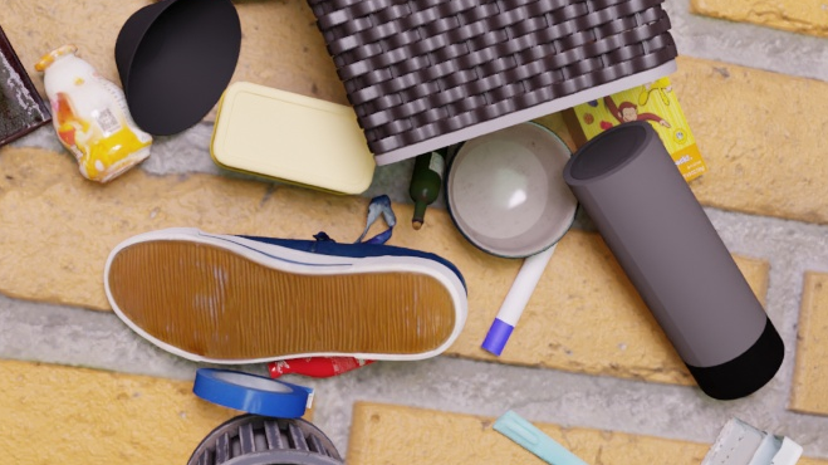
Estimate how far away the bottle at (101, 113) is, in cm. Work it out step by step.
Opposite edges: (52, 50), (127, 171)
Physical span parallel to the image plane: about 11.3 cm
Span in pixels = sqrt((127 - 52)^2 + (171 - 50)^2) = 142 px
Focal length: about 1150 px
Depth = focal length * physical span / span in pixels = 1150 * 11.3 / 142 = 91.5 cm
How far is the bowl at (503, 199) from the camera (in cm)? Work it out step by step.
Opposite edges: (518, 124), (518, 259)
Physical span parallel to the image plane: about 11.4 cm
Span in pixels = 259 - 124 = 135 px
Depth = focal length * physical span / span in pixels = 1150 * 11.4 / 135 = 97.1 cm
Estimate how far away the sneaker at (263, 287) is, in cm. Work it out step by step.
Opposite edges: (107, 294), (466, 301)
Physical span parallel to the image plane: about 29.2 cm
Span in pixels = sqrt((466 - 107)^2 + (301 - 294)^2) = 359 px
Depth = focal length * physical span / span in pixels = 1150 * 29.2 / 359 = 93.5 cm
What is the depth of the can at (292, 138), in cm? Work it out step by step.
Opposite edges: (213, 126), (376, 163)
Physical span parallel to the image plane: about 13.3 cm
Span in pixels = sqrt((376 - 213)^2 + (163 - 126)^2) = 167 px
Depth = focal length * physical span / span in pixels = 1150 * 13.3 / 167 = 91.6 cm
